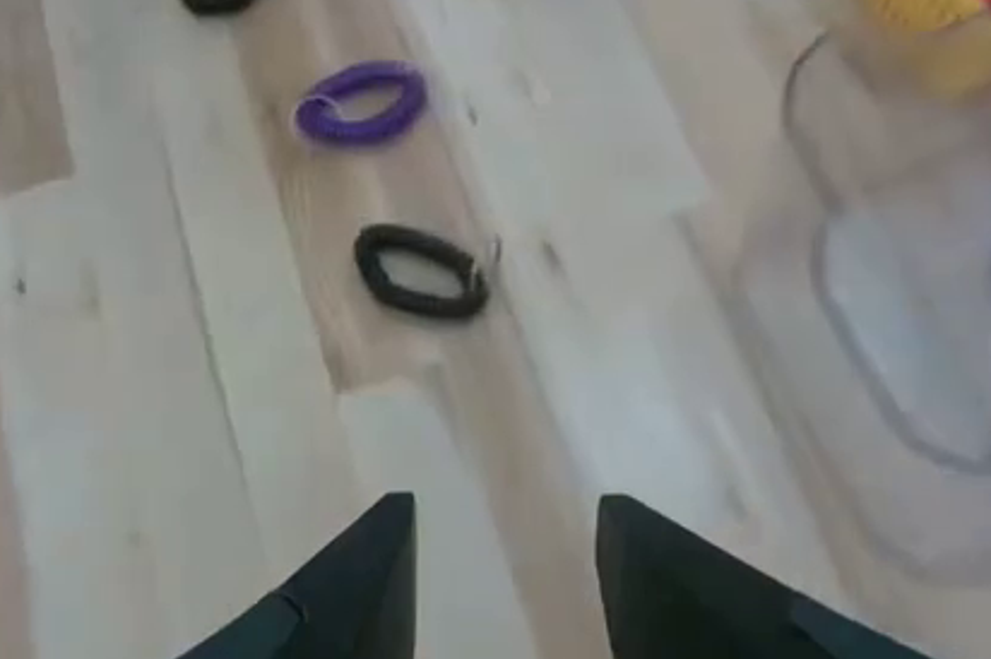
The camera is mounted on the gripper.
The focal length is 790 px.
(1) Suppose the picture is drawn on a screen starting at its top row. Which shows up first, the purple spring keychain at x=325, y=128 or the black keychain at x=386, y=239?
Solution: The purple spring keychain
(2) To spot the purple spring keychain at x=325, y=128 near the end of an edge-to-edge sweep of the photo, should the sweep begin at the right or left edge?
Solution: Right
